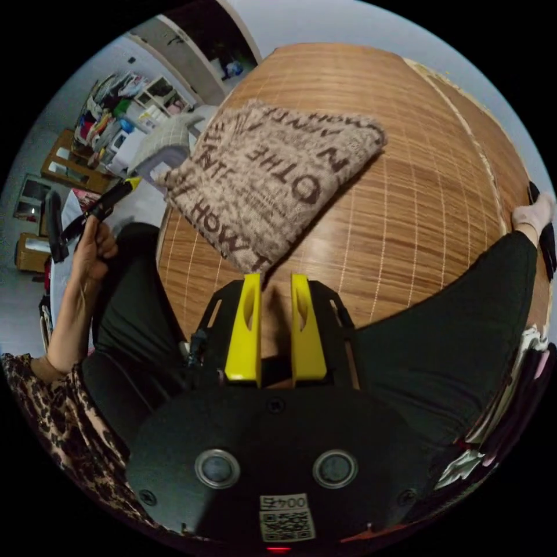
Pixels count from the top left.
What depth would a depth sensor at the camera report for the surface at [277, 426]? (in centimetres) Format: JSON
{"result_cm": 3.9}
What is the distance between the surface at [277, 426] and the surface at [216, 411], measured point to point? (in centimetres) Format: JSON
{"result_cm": 2.1}
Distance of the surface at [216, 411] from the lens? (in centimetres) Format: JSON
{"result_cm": 4.2}
